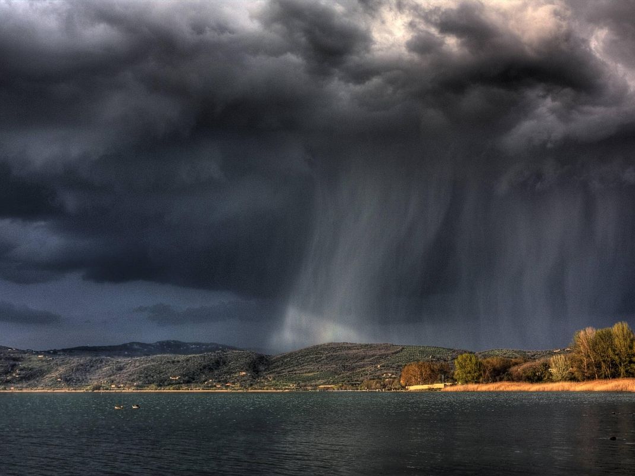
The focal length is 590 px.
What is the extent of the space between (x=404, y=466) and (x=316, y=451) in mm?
12317

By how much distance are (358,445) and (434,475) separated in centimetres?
1915

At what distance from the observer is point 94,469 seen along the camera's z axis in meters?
47.7

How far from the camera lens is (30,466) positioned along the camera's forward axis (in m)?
50.6

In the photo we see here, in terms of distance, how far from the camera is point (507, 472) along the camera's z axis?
41.0m

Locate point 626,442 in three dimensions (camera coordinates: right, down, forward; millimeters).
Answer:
(27985, 18525, 52650)

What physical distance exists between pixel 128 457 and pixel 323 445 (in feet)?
61.4

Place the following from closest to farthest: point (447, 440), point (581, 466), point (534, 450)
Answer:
point (581, 466) < point (534, 450) < point (447, 440)

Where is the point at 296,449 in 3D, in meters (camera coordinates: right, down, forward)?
(-1.99, 20.40, 56.59)

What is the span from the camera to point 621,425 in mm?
66436

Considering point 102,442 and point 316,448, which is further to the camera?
point 102,442

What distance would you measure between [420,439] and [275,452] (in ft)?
55.1

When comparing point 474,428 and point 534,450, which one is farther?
point 474,428

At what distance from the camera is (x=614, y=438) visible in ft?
179

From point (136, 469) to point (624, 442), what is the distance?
42464 mm

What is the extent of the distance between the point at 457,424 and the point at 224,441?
105 feet

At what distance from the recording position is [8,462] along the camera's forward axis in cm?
5311

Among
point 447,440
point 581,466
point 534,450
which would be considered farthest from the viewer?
point 447,440

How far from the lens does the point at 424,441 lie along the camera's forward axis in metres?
60.8

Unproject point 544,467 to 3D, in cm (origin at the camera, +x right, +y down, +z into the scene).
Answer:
(1635, 1658, 4198)

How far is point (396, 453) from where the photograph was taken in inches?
2051

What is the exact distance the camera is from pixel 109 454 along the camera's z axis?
2244 inches

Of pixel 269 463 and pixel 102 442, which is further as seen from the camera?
pixel 102 442
